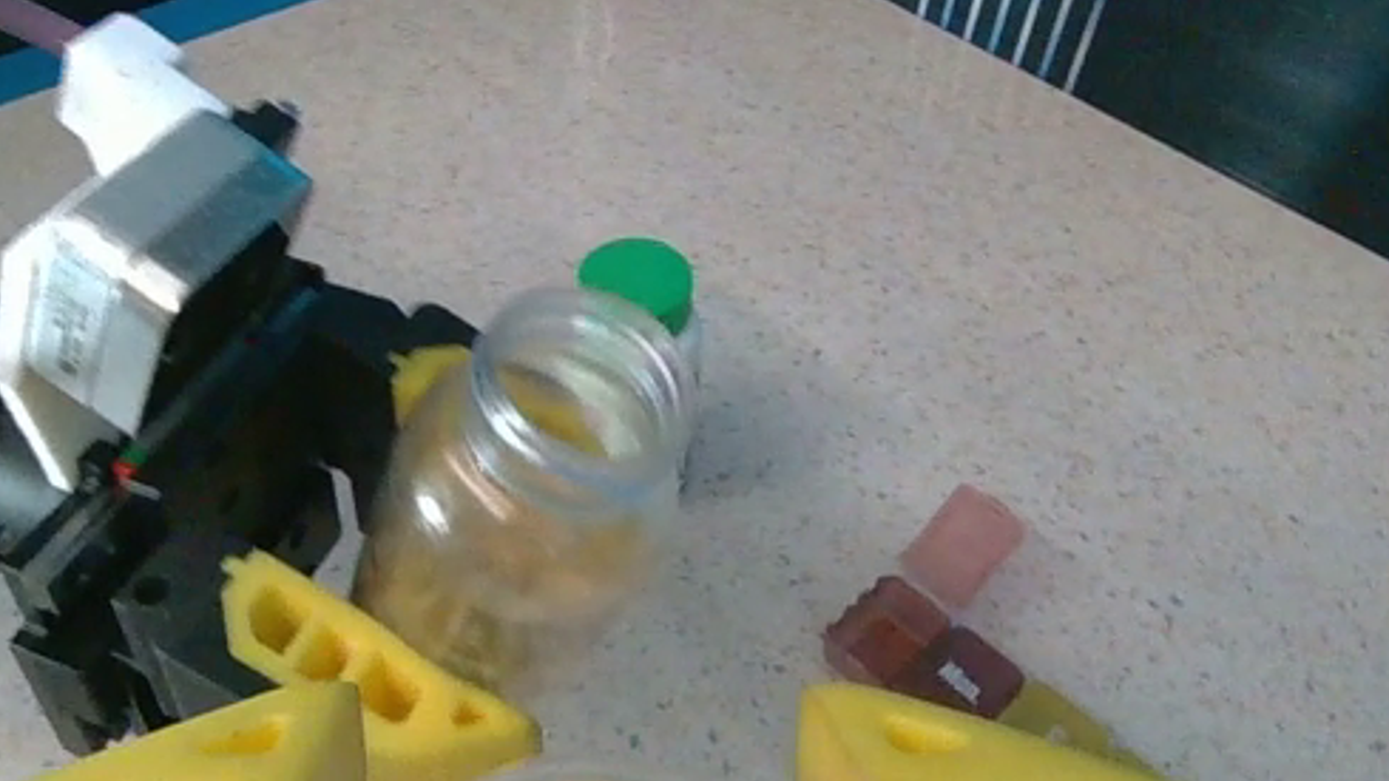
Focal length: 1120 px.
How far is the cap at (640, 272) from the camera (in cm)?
40.2
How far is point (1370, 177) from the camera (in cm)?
53.0
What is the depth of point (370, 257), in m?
0.550
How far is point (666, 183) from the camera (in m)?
0.588
